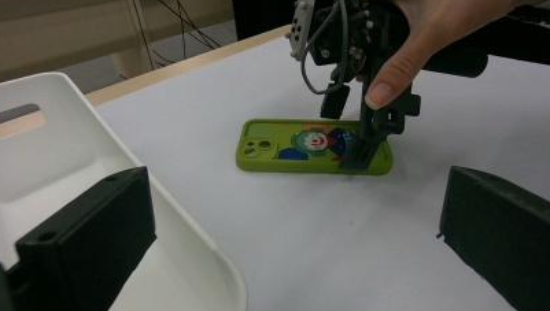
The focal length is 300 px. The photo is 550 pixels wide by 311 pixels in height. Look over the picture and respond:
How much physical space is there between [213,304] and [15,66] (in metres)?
1.66

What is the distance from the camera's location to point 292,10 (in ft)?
4.86

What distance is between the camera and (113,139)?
176 millimetres

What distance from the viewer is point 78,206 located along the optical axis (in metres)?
0.07

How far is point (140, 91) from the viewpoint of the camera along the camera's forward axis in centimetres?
43.0

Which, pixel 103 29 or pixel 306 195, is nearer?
pixel 306 195

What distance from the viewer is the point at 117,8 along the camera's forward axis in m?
1.47

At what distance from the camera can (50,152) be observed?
0.904ft

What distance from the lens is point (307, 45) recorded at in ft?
0.74

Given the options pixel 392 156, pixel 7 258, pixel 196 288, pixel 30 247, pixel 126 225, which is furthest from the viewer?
pixel 392 156

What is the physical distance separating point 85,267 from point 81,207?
1.3cm

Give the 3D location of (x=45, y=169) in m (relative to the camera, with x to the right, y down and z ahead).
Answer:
(-0.216, 0.013, 0.277)

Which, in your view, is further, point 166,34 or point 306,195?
point 166,34

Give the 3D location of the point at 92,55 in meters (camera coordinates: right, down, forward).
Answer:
(-0.929, -0.510, 1.498)

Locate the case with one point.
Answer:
(284,151)

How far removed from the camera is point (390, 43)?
0.699 ft

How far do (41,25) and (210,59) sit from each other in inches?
48.58

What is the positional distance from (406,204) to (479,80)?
304 millimetres
